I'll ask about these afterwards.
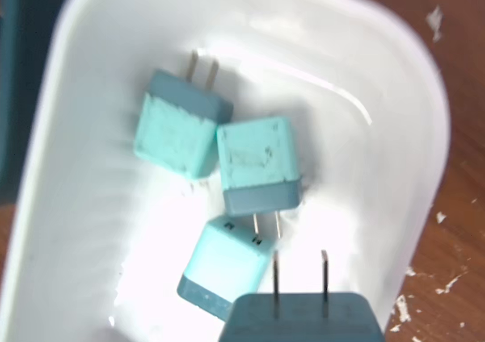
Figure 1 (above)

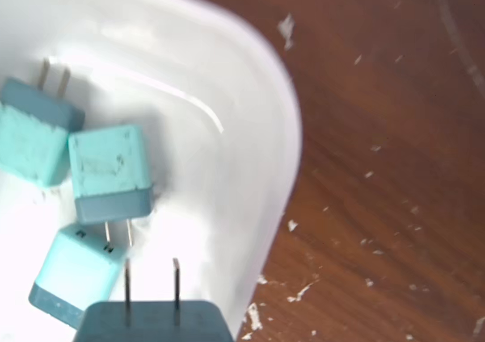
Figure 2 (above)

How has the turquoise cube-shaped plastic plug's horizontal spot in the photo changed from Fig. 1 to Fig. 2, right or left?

Left

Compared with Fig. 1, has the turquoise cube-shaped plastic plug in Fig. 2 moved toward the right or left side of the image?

Left

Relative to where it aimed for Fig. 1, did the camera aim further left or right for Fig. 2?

Right

